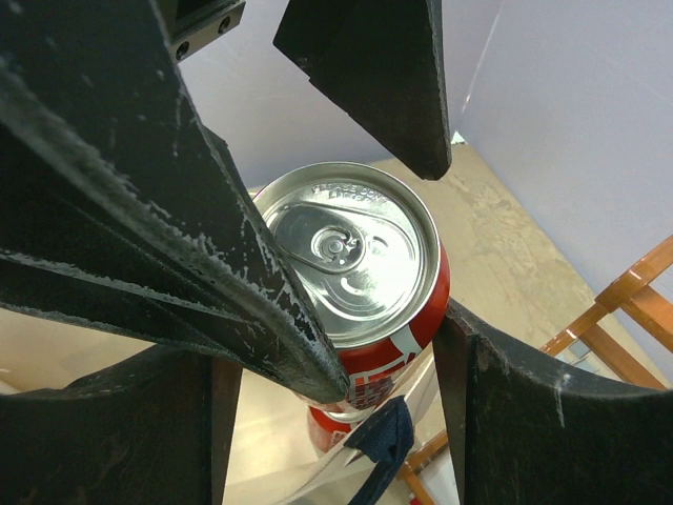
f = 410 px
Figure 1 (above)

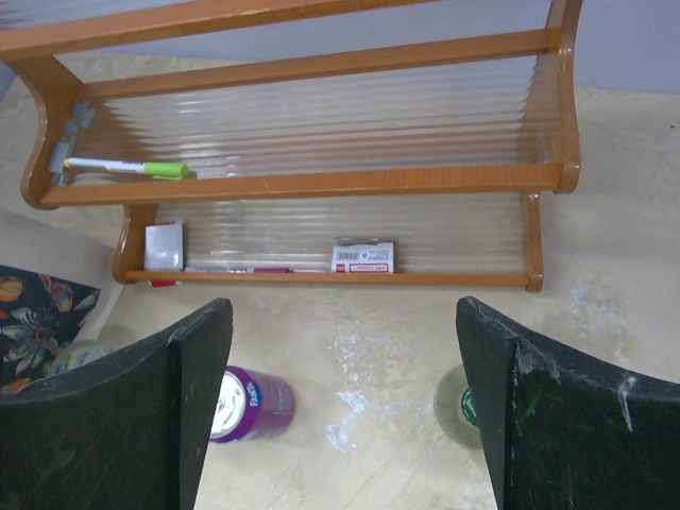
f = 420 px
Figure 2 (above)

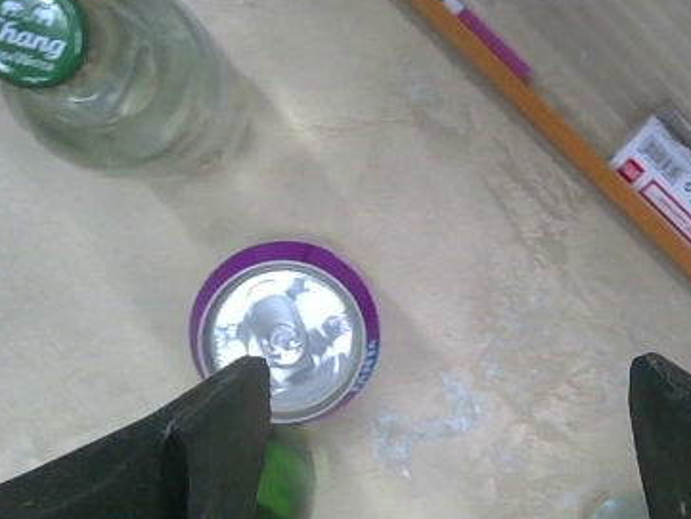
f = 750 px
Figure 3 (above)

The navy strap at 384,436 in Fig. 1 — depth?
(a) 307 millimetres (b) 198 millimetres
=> b
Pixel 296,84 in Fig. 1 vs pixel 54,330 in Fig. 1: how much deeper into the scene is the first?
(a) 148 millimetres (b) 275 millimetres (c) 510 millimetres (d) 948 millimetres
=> b
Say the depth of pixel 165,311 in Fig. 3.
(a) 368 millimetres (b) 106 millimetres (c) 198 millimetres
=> a
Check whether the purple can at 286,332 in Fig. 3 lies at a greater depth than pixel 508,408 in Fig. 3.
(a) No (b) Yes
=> a
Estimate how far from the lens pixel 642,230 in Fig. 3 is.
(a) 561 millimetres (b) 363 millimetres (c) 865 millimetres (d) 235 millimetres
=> b
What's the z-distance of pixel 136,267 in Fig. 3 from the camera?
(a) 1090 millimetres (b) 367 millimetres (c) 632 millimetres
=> b
